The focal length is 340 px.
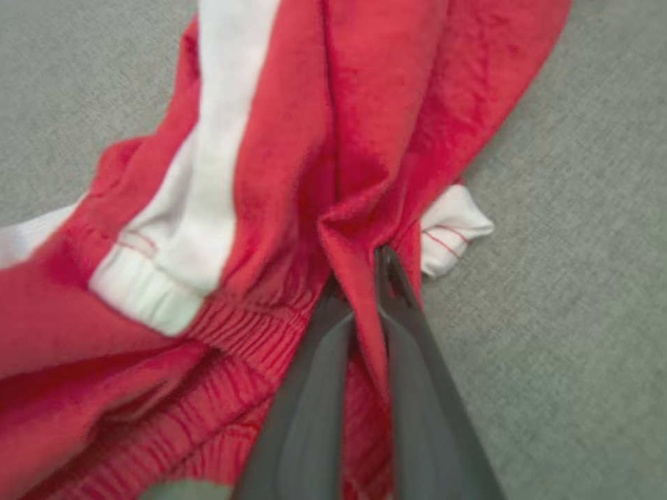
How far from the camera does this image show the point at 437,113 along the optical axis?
0.345 feet

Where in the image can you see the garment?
(274, 139)

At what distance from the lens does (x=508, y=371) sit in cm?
9.6

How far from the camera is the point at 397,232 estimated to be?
0.10 metres

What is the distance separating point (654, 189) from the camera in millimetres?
104

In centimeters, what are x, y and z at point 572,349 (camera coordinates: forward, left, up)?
(9.5, -7.1, -3.0)

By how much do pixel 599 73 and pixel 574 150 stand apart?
0.04 metres

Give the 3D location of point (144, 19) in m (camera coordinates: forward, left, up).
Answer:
(0.165, 0.093, 0.113)

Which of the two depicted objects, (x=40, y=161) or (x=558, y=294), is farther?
(x=40, y=161)

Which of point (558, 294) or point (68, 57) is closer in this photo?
point (558, 294)

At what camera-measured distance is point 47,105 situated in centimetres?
15.5

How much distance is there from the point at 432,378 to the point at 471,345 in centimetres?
3.9

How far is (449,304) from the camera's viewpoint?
10.2 cm

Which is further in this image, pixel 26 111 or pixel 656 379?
pixel 26 111

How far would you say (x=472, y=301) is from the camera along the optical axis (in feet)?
0.33

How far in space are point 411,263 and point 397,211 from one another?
0.63 inches

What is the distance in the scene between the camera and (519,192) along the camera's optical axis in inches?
4.26

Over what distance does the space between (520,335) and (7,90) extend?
251mm
